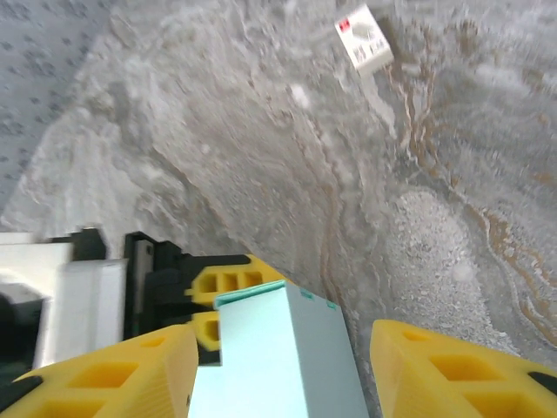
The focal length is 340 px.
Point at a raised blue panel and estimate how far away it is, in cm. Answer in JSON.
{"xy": [278, 357], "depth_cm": 14.9}
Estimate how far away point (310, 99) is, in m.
0.306
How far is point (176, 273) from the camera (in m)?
0.187
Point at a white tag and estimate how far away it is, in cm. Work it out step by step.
Location: (364, 37)
Opposite edges: (347, 51), (381, 31)
Size in the image = sqrt((381 - 347)^2 + (51 - 31)^2) = 39 px
Actual size: about 3.0 cm
Distance = focal length * actual size / size in the image = 340 * 3.0 / 39 = 26.2 cm
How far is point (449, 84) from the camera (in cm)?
24.8
